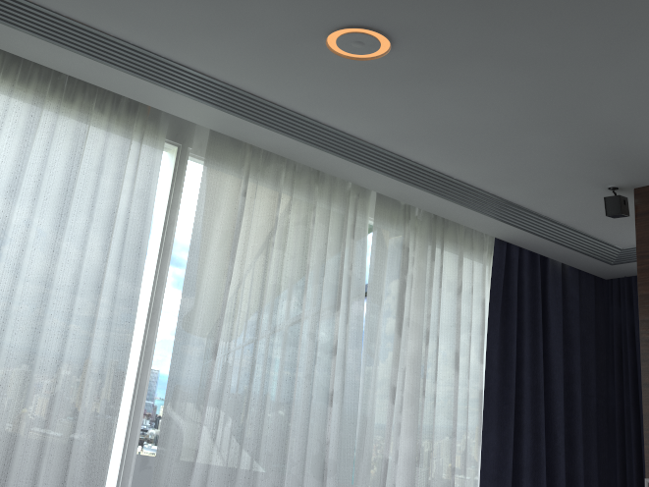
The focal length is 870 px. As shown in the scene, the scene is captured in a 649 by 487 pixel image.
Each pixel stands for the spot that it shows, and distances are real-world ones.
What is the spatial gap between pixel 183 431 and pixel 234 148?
4.49 feet

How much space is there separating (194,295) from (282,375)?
621mm

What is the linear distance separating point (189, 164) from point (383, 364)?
1.48m

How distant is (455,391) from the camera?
16.4 ft

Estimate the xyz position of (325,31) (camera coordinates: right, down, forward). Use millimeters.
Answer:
(5, -786, 3170)

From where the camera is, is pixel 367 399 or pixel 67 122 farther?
pixel 367 399

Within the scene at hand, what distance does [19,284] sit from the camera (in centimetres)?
363

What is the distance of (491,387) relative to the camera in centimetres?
522

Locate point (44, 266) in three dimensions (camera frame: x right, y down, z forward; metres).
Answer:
(-1.19, 0.10, 3.68)

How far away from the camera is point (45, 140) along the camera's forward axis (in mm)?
3772

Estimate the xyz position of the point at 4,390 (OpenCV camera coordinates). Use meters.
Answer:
(-1.29, 0.59, 3.57)

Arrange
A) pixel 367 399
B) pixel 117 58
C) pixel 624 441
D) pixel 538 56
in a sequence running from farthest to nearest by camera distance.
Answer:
1. pixel 624 441
2. pixel 367 399
3. pixel 117 58
4. pixel 538 56

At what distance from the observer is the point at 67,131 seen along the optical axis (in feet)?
12.7

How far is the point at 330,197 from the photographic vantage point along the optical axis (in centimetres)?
467

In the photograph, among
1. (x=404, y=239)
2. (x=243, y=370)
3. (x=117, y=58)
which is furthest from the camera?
(x=404, y=239)

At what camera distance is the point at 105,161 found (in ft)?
13.0

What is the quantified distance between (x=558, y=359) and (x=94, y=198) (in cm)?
315

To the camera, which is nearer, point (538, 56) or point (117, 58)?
point (538, 56)

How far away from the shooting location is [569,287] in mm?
5840

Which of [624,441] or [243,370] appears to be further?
[624,441]

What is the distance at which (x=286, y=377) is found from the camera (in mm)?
4332

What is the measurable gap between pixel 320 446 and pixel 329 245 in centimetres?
101

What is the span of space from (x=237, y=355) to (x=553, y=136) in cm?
179
